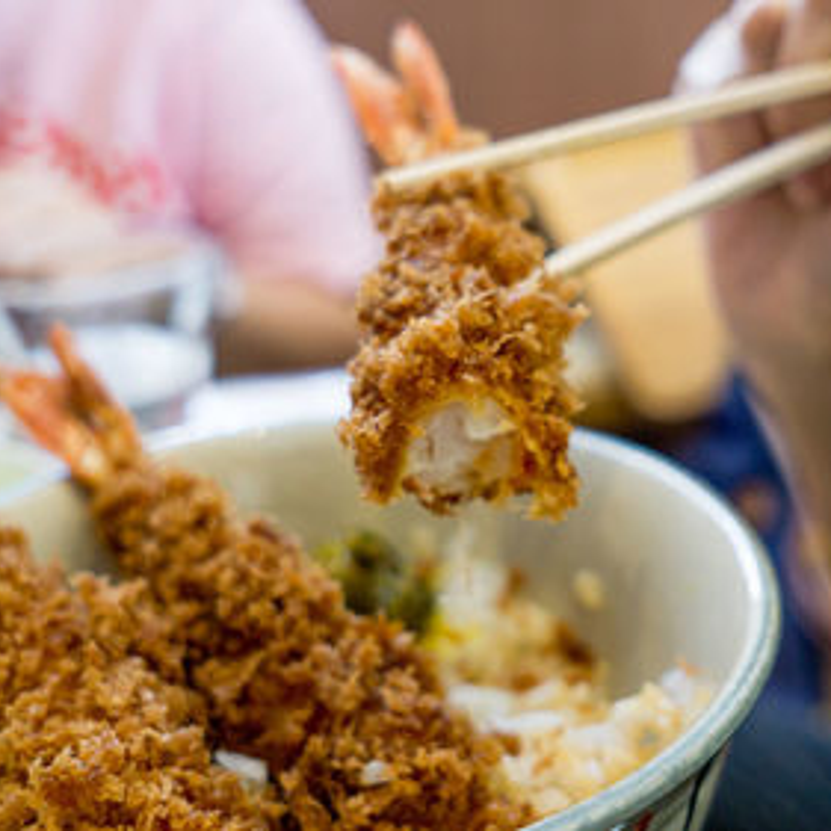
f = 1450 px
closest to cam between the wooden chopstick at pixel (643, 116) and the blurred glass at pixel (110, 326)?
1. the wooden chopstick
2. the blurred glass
1
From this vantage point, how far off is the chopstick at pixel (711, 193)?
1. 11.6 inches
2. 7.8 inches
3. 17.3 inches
1
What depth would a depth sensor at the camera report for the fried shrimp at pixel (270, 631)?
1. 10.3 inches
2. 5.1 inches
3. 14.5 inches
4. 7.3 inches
1
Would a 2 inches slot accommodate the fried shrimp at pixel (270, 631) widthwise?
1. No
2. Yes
2
